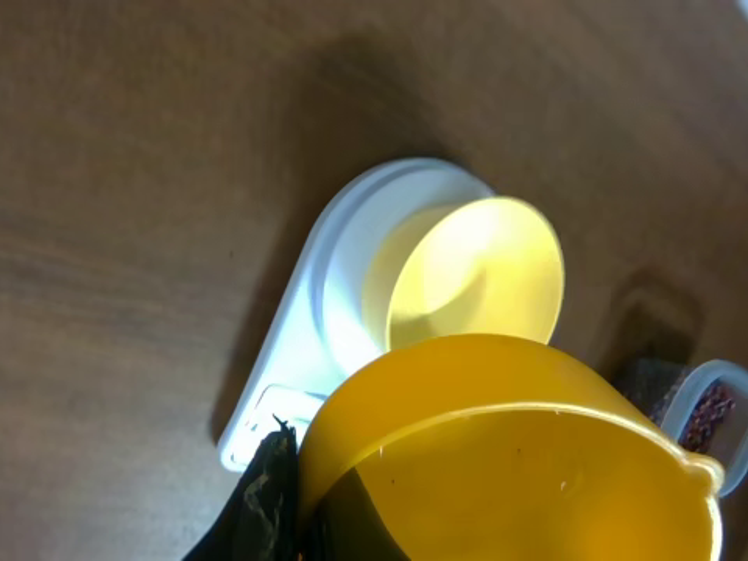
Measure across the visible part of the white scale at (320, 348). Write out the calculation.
True size ~ 22.1 cm
Edge pixels: (224, 464), (437, 161)
Apparent size = sqrt((437 - 224)**2 + (464 - 161)**2) = 370 px
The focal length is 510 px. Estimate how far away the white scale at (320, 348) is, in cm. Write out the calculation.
Depth = focal length * true size / apparent size = 510 * 22.1 / 370 = 30.5 cm
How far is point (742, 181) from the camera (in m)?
0.50
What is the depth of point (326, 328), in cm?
28.8
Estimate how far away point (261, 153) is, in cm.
28.2
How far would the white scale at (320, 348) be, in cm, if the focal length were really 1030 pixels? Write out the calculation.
Depth = focal length * true size / apparent size = 1030 * 22.1 / 370 = 61.5 cm
